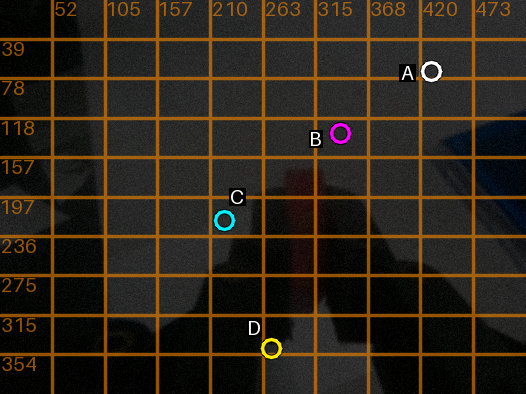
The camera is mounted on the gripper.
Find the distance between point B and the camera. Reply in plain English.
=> Estimated at 0.24 metres.
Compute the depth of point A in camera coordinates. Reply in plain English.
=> 0.27 metres.
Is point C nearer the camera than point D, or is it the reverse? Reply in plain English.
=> It looks like point D is nearer.
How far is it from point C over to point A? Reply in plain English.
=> 0.19 metres or so.
